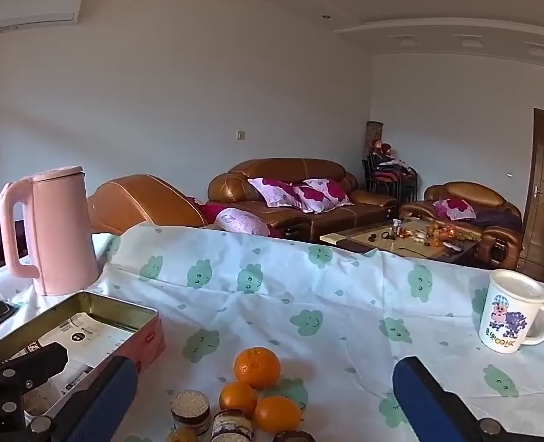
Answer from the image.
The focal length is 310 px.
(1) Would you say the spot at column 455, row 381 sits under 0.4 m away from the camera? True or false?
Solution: True
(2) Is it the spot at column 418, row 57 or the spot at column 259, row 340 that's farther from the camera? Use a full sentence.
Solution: Of the spot at column 418, row 57 and the spot at column 259, row 340, the one with the larger depth is the spot at column 418, row 57.
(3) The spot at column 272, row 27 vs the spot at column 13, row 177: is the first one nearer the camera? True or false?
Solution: False
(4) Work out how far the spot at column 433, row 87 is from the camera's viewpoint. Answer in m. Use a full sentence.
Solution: Along the camera's viewing axis, the spot at column 433, row 87 is 3.81 m out.
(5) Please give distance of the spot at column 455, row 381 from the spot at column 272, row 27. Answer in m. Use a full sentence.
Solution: As the crow flies, the spot at column 455, row 381 to the spot at column 272, row 27 is 3.76 m.
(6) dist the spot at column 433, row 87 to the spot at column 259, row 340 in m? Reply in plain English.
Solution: Straight-line distance, the spot at column 433, row 87 to the spot at column 259, row 340: 4.74 m.
